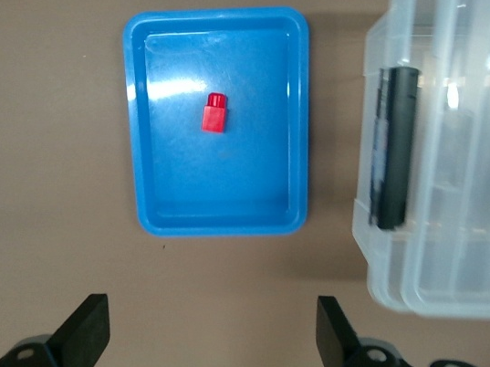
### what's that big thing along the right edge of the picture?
it's a clear plastic container with a dark latch or handle on its side.

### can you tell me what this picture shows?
a small red object sits in a blue tray on a brownish surface, with a clear plastic container on the right and two black gripper fingers at the bottom.

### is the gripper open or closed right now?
it's open

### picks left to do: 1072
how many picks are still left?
1072 picks

